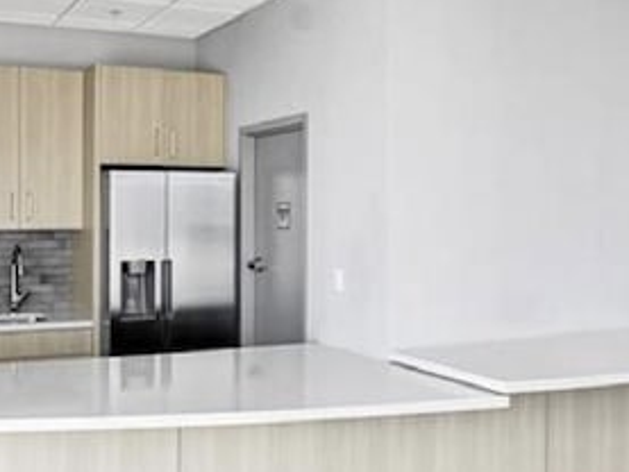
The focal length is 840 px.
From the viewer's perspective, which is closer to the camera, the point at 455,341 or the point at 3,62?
the point at 455,341

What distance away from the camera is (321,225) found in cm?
437

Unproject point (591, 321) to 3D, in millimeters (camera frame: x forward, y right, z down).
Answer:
(4625, 1375, 428)

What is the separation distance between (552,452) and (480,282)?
81 cm

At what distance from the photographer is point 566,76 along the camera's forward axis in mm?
4512

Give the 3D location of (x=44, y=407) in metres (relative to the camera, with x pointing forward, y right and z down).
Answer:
(2.79, -0.92, 0.59)

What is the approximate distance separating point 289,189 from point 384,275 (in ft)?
3.71

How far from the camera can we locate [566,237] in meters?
4.51

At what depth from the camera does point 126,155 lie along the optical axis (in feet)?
16.6

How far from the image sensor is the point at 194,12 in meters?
5.06

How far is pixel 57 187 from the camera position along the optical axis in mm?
5134

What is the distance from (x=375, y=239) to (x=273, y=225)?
1.20 meters

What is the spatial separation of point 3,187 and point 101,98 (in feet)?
2.68

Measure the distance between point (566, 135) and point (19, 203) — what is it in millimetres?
3118

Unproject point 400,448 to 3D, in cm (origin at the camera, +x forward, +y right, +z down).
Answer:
(347, 32, 84)

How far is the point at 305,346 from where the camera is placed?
14.1ft

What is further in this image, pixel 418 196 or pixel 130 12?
pixel 130 12

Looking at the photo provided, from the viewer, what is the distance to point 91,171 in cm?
504

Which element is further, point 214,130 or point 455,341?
point 214,130

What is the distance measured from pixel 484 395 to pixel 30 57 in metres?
3.65

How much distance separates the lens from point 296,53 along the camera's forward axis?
15.1 ft
